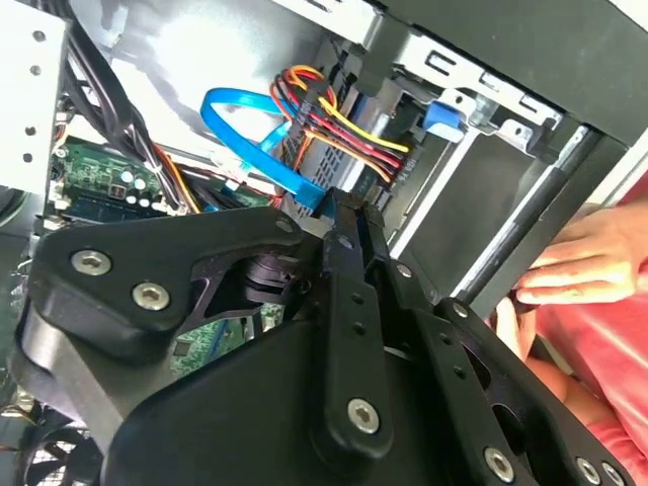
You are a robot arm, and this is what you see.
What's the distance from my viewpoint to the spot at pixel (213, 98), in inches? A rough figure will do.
7

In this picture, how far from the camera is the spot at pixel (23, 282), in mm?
295

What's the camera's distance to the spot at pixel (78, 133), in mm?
277

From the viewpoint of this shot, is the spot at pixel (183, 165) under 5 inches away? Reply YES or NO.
NO

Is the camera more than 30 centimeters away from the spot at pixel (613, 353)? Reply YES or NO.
YES

